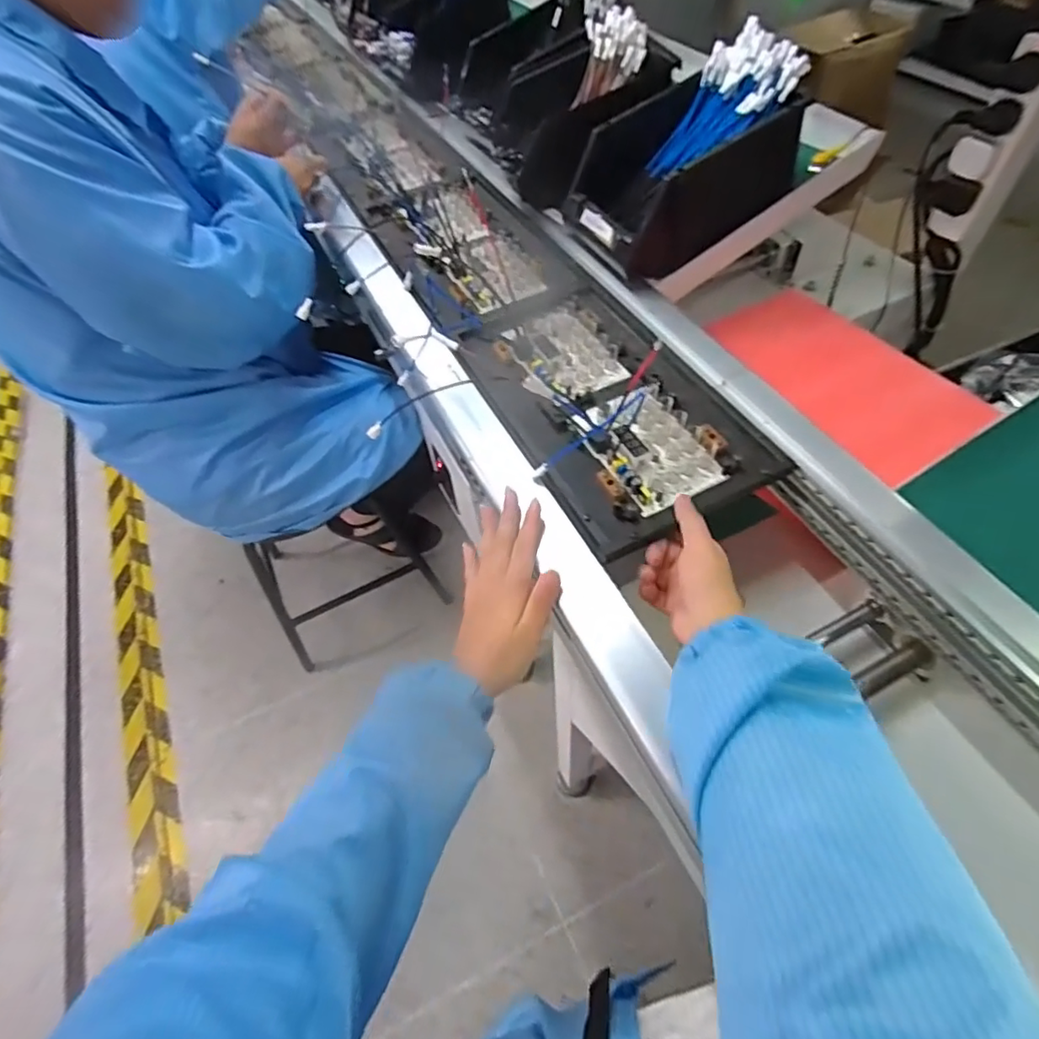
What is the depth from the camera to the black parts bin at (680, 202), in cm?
68.7
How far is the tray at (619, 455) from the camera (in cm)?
57.2
